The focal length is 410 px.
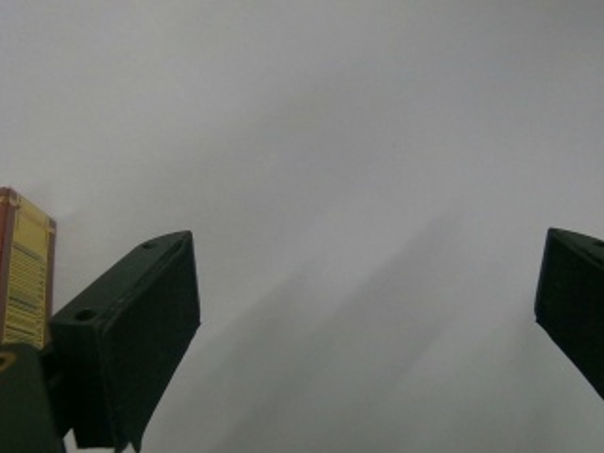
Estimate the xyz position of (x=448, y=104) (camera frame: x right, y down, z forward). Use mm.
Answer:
(60, -49, 163)

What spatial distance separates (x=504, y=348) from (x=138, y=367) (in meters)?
0.102

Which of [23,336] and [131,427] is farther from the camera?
[23,336]

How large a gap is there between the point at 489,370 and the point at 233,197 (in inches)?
3.98

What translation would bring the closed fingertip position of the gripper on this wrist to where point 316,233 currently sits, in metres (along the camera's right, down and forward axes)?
(-0.012, -0.004, 0.029)

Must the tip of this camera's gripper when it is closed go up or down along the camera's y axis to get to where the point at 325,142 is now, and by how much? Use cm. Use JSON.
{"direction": "up", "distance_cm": 3.9}

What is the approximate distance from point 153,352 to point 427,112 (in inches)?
5.27

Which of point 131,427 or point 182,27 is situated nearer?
point 131,427

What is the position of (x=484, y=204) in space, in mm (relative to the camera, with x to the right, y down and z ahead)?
(65, -8, 142)

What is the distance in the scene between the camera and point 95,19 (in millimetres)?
198

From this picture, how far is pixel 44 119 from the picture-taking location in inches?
6.74

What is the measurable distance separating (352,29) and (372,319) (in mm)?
133

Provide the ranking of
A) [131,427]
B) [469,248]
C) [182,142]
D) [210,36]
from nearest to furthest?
1. [131,427]
2. [469,248]
3. [182,142]
4. [210,36]

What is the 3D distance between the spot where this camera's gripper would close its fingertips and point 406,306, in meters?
0.029

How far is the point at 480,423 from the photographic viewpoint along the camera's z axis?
111 millimetres

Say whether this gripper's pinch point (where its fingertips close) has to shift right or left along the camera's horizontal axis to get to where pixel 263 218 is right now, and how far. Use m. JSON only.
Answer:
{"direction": "left", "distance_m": 0.030}

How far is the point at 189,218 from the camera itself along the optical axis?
0.146 meters

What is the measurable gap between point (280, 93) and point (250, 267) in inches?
3.02

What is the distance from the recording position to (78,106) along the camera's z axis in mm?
173

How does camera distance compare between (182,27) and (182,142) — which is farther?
(182,27)

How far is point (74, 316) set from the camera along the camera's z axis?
6.4 centimetres

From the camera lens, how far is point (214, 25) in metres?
0.191

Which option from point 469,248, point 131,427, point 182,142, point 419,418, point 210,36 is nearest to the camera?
point 131,427

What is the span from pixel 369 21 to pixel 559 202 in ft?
0.379

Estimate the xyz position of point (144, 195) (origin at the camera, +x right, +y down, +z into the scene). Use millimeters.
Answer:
(-57, -11, 152)

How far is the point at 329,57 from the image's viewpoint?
0.582 ft

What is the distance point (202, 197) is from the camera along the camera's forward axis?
0.150 meters
